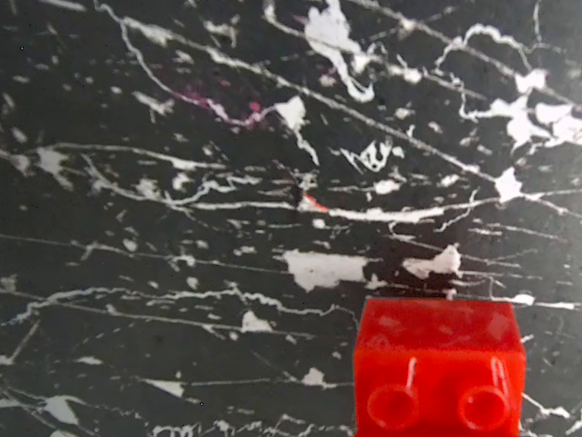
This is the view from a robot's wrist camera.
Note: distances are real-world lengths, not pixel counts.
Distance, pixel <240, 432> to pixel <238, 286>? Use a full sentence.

The real-world distance between pixel <240, 432> and pixel <238, 286> is approximately 4.3 centimeters.

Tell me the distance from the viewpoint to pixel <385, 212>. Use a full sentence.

The distance from the camera to pixel <385, 212> is 11.7 centimeters.

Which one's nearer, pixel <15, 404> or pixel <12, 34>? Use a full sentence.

Out of pixel <15, 404> and pixel <12, 34>, closest to the camera is pixel <12, 34>.

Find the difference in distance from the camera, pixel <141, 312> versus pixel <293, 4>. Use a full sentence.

Pixel <141, 312> is farther from the camera than pixel <293, 4> by 3.5 centimeters.

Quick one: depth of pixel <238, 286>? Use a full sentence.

From where the picture was taken, pixel <238, 286> is about 13.4 centimeters away.

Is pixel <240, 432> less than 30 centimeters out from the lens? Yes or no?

Yes

